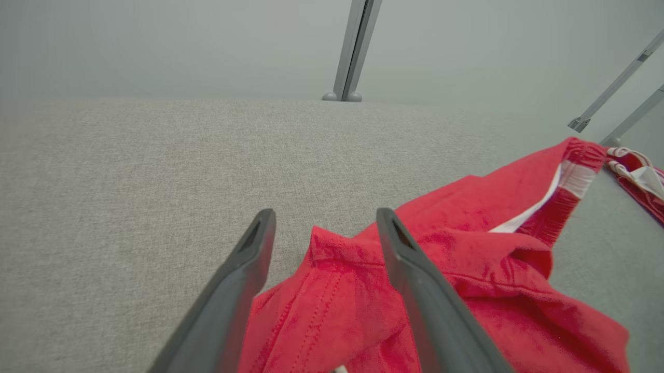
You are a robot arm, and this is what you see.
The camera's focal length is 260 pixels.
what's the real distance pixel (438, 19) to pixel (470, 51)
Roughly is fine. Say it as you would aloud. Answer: fourteen centimetres
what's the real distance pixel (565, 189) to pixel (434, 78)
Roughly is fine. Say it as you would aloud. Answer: fifty-seven centimetres
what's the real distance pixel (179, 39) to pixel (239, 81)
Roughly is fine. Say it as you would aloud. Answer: thirteen centimetres
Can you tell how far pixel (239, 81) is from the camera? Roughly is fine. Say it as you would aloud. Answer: fifty-four centimetres
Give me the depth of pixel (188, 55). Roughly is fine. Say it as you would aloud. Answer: forty-eight centimetres
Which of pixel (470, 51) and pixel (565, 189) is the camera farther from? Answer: pixel (470, 51)
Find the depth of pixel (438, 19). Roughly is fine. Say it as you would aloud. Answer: fifty-six centimetres
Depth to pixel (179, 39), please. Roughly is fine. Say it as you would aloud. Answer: forty-five centimetres
